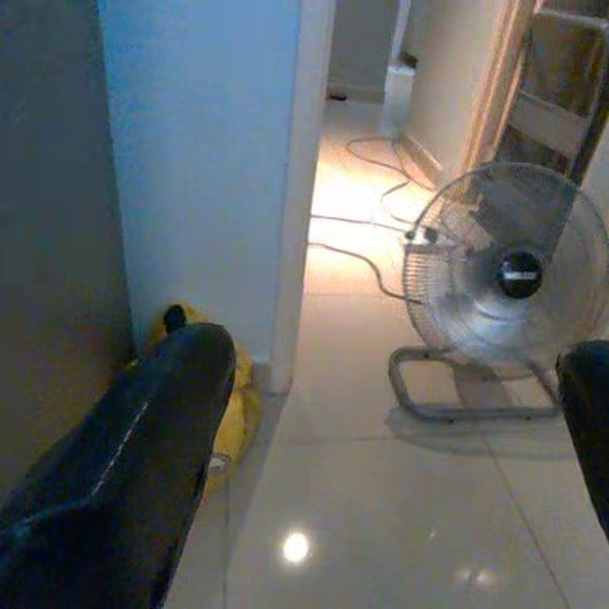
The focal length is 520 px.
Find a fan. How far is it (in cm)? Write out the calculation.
Pixel: (509, 253)
Edge pixels: (403, 280), (604, 307)
Size in the image = √((604 - 403)² + (307 - 280)²) = 203 px
Real size ≈ 45.3 cm
Depth = focal length × real size / size in the image = 520 × 45.3 / 203 = 116.0 cm
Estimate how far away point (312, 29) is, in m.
0.779
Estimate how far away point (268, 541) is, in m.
0.876
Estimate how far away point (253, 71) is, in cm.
79.5
